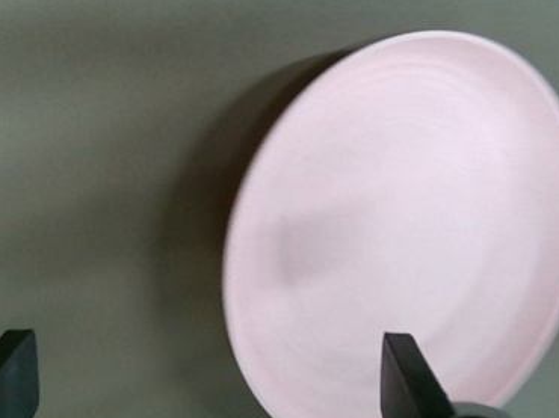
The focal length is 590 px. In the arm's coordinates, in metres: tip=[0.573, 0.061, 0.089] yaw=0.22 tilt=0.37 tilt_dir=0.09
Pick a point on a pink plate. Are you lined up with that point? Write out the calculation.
Pink plate: at (407, 239)
Spot straight below the gripper: (143, 268)
Offset right in the picture ≈ 0.131 m
Offset up in the picture ≈ -0.004 m
Picture right, in the arm's axes = (cos(yaw), sin(yaw)) = (cos(0.22), sin(0.22)) = (0.976, 0.218)
Picture up, in the arm's axes = (-sin(yaw), cos(yaw)) = (-0.218, 0.976)
Move = offset right × picture right + offset up × picture up = 0.131 × (0.976, 0.218) + (-0.004) × (-0.218, 0.976) = (0.129, 0.025) m
New position = tip + move = (0.573, 0.061) + (0.129, 0.025) = (0.702, 0.086) m
Distance to move = √(0.129² + 0.025²) = 0.131 m
Lined up (within 0.02 m)? 0.131 ≥ 0.02, so no
